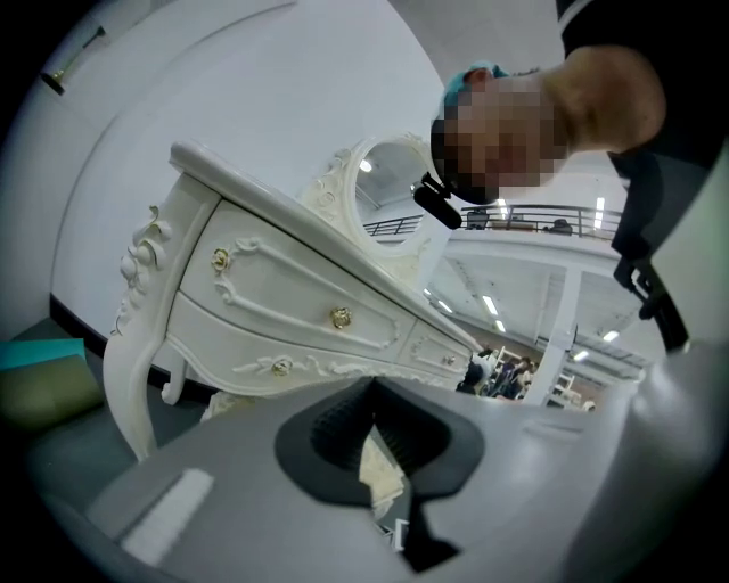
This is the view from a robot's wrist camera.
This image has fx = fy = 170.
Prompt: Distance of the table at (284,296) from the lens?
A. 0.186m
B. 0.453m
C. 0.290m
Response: A

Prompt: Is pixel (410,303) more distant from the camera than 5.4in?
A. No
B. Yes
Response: B

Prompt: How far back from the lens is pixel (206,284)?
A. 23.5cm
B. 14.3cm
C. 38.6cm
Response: B

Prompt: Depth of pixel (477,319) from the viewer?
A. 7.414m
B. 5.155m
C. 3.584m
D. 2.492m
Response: B

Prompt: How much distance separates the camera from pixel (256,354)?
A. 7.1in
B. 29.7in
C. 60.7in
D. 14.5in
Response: A

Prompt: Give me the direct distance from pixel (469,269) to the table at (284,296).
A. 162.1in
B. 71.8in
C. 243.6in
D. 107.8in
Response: A

